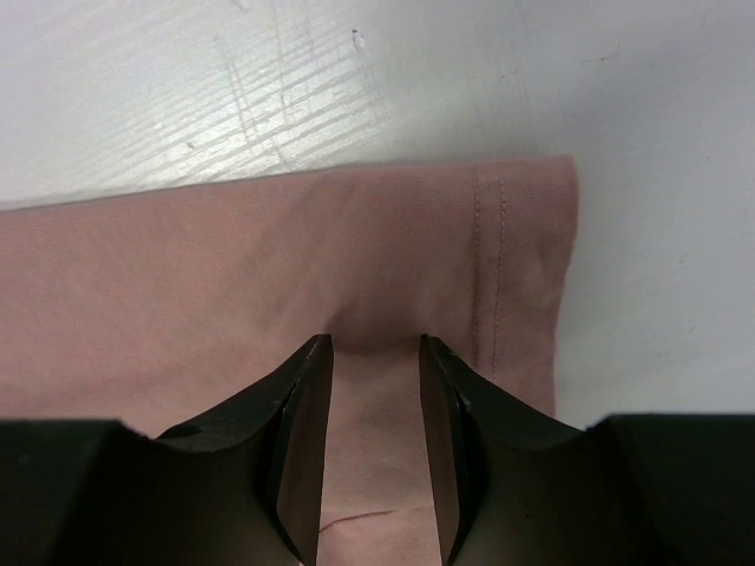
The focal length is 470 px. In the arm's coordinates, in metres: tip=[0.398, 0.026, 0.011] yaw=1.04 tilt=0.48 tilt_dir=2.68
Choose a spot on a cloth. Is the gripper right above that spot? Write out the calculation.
Cloth: at (148, 303)
Spot straight below the gripper: (374, 340)
Gap right in the image ~ -0.075 m
Gap up in the image ~ 0.012 m
Image right, in the arm's axes = (cos(yaw), sin(yaw)) = (cos(1.04), sin(1.04)) = (0.506, 0.862)
Image up, in the arm's axes = (-sin(yaw), cos(yaw)) = (-0.862, 0.506)
Move = gap right * image right + gap up * image up = -0.075 * (0.506, 0.862) + 0.012 * (-0.862, 0.506) = (-0.048, -0.059) m
New position = tip + move = (0.398, 0.026) + (-0.048, -0.059) = (0.350, -0.033) m
Distance to move = sqrt((-0.048)**2 + (-0.059)**2) = 0.076 m
Lined up (within 0.02 m)? 0.076 >= 0.02, so no
